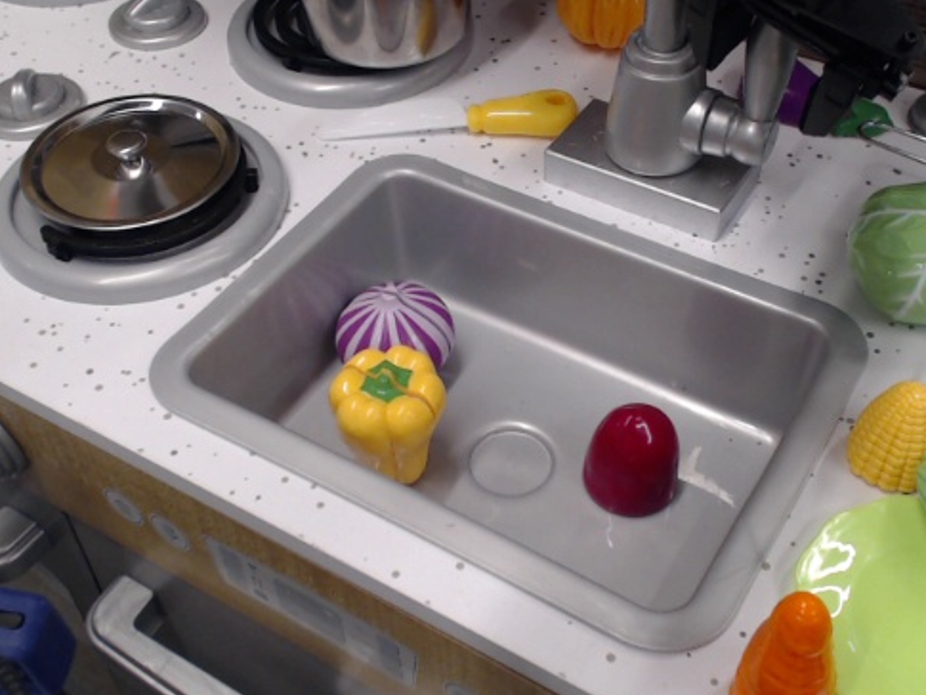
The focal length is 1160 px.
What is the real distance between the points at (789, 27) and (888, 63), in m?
0.041
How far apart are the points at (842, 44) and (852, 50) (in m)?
0.004
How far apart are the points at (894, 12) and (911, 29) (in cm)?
0.9
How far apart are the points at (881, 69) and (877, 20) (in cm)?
2.1
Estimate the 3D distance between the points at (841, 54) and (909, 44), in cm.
3.1
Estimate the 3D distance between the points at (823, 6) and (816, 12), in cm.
0.4
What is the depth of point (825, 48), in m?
0.442
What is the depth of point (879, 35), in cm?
41.6
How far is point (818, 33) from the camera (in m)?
0.439
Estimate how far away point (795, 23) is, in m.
0.444
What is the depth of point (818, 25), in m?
0.440
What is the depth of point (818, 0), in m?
0.415
